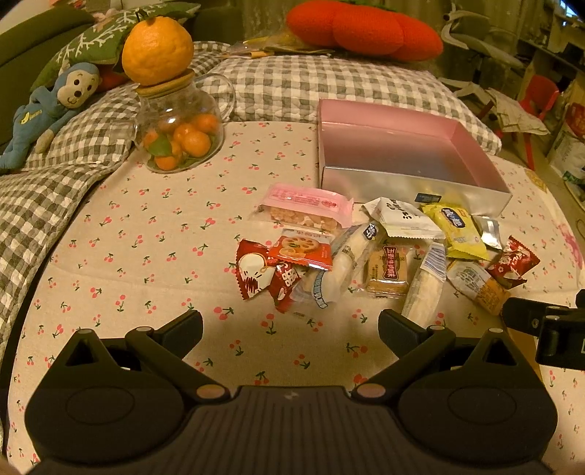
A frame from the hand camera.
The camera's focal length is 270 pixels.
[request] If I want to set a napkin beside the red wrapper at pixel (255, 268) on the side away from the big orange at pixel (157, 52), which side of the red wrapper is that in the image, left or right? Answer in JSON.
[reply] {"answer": "right"}
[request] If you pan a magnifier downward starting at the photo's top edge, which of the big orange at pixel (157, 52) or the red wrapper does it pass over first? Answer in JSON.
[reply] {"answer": "the big orange"}
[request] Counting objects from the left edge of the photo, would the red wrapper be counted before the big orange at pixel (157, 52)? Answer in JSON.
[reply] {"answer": "no"}
